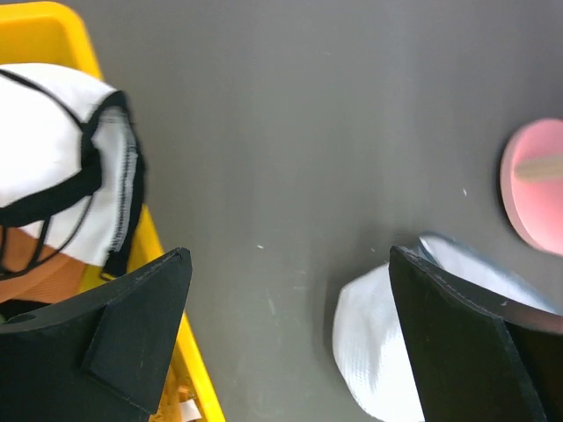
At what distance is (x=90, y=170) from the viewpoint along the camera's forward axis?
0.209 metres

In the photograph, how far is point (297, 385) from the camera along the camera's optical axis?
0.344 m

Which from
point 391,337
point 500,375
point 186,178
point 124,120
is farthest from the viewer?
point 186,178

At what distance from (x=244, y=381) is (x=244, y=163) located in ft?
0.688

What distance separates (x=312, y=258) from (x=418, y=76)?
26.1 centimetres

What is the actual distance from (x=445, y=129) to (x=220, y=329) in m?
0.354

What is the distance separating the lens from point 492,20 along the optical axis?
470 mm

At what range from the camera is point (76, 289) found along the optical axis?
25.2 centimetres

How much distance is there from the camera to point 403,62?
41.2 centimetres

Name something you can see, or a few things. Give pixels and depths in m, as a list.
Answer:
- yellow plastic tray (55, 25): 0.239 m

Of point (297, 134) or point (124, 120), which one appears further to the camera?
point (297, 134)

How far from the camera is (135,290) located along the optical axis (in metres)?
0.098

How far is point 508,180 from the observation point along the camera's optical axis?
432mm

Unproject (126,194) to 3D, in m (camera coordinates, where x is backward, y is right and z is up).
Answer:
(-0.222, -0.104, 0.011)

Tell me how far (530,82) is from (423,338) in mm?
537

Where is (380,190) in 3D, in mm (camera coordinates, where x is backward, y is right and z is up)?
(-390, 107, 24)

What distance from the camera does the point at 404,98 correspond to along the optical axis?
409 millimetres

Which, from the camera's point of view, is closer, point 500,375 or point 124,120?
point 500,375
